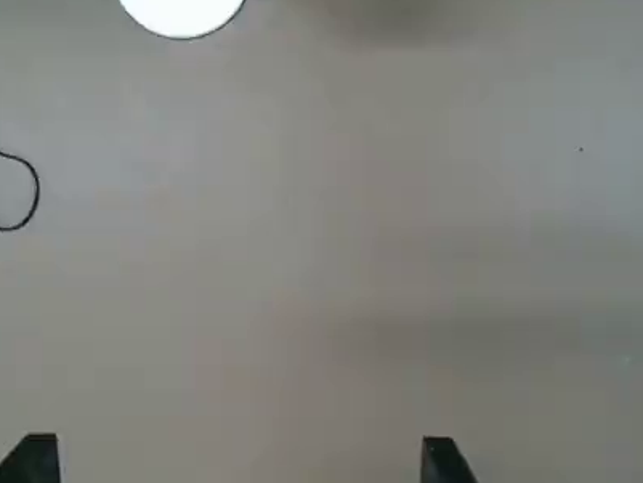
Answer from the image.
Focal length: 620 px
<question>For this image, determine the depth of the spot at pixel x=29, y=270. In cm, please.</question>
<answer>Close to 62.4 centimetres.</answer>
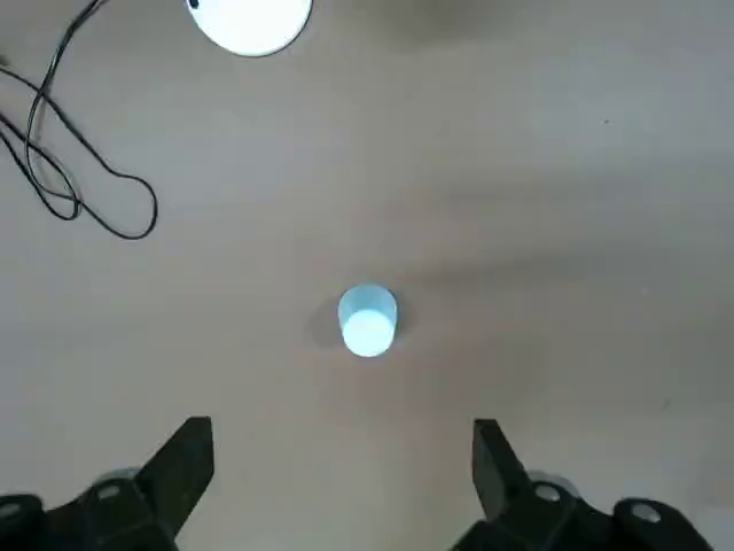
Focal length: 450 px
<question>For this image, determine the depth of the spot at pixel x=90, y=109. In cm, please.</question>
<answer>Close to 51.4 centimetres.</answer>
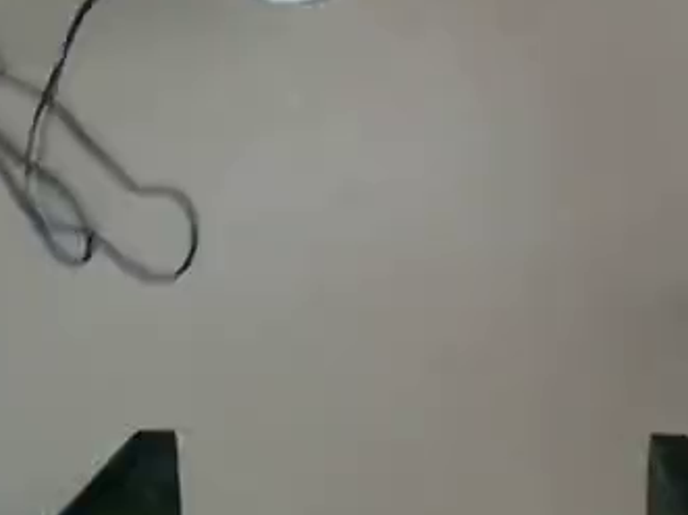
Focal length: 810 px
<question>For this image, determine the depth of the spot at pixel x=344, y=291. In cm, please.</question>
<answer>Close to 67.3 centimetres.</answer>
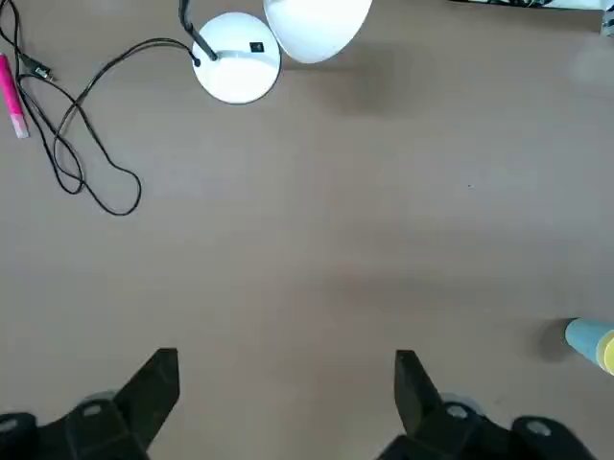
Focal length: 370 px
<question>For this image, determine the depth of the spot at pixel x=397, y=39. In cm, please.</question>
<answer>Close to 60.1 centimetres.</answer>
